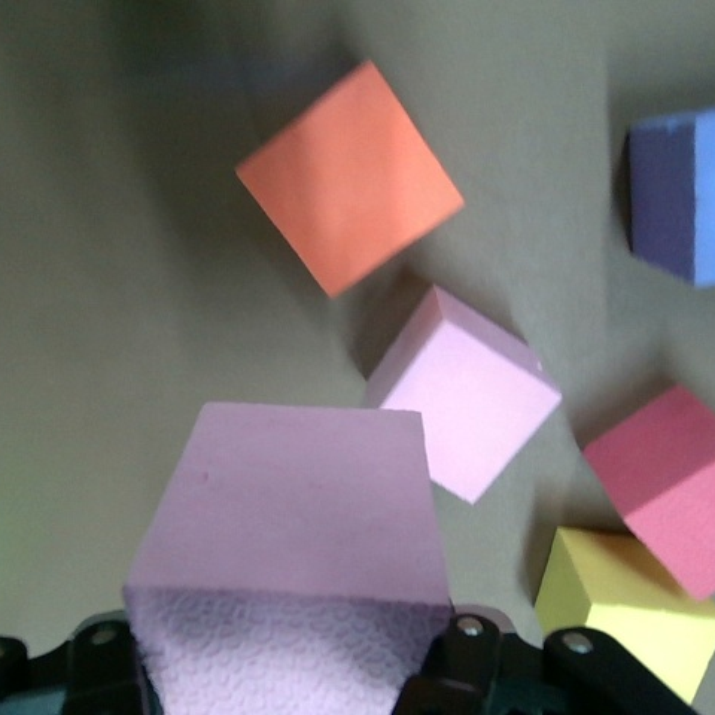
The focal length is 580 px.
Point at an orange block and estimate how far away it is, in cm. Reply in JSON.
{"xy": [349, 182], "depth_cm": 20.9}
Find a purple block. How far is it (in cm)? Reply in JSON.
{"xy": [286, 589], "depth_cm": 10.7}
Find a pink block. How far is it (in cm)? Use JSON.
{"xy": [693, 490], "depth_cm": 24.5}
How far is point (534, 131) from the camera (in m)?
0.253
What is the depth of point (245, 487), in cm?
13.1
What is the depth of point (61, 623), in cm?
37.4
